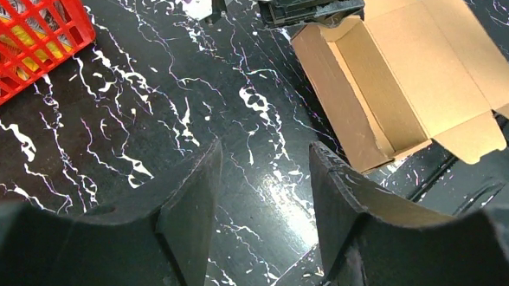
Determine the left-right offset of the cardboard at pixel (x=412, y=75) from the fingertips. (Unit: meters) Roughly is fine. 0.18 to the right
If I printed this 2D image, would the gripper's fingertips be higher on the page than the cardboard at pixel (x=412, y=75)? no
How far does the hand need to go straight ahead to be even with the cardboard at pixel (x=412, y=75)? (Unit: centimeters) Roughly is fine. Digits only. 22
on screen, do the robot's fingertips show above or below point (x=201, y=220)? above
